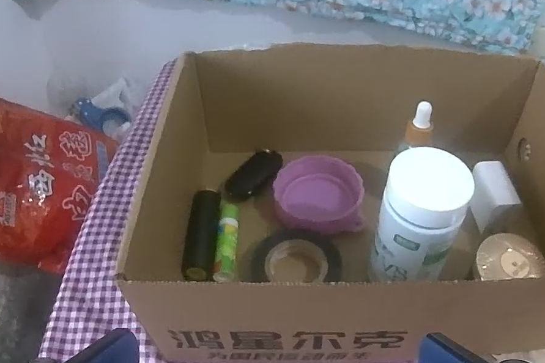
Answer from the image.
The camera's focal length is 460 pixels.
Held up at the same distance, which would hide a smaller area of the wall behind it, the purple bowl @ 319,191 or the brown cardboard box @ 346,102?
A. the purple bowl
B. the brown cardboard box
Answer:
A. the purple bowl
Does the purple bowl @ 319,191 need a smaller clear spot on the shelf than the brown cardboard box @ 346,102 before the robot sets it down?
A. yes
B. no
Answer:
A. yes
